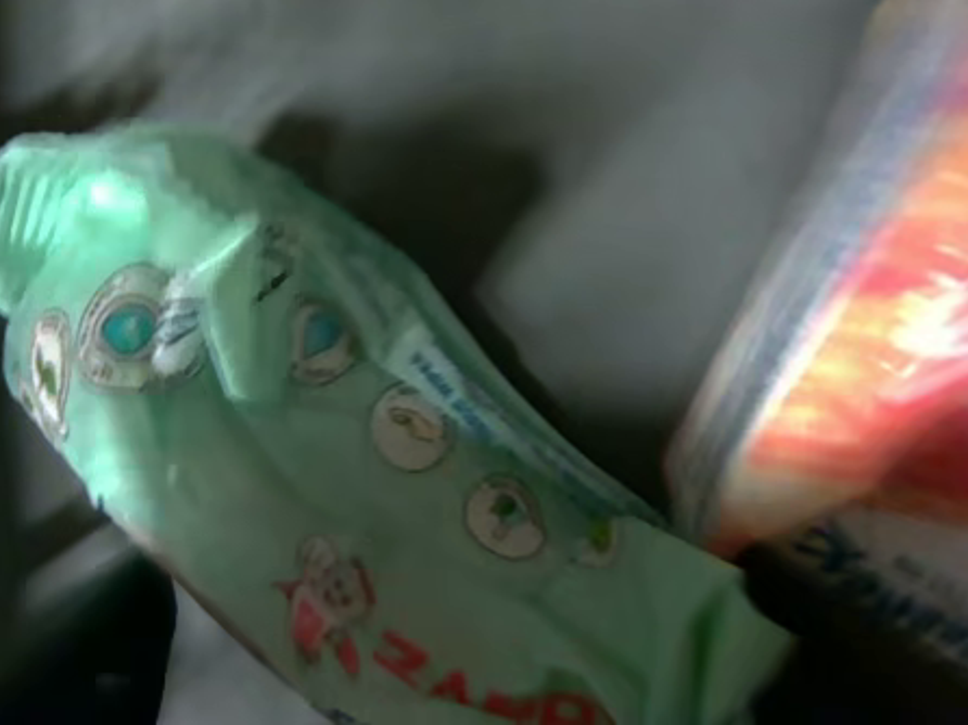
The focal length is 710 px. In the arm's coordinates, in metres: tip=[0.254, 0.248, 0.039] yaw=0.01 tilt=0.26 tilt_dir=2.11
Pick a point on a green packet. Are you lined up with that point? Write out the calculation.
Green packet: pixel (291, 428)
Spot straight below the gripper: (440, 584)
Error right in the picture ≈ -0.016 m
Error up in the picture ≈ 0.025 m
Picture right, in the arm's axes = (cos(yaw), sin(yaw)) = (cos(0.01), sin(0.01)) = (1.000, 0.010)
Picture up, in the arm's axes = (-sin(yaw), cos(yaw)) = (-0.010, 1.000)
Move = error right × picture right + error up × picture up = -0.016 × (1.000, 0.010) + 0.025 × (-0.010, 1.000) = (-0.016, 0.025) m
Goal = tip + move = (0.254, 0.248) + (-0.016, 0.025) = (0.238, 0.273) m
Length of the move = √((-0.016)² + 0.025²) = 0.030 m
Lined up (within 0.02 m)? 0.030 ≥ 0.02, so no
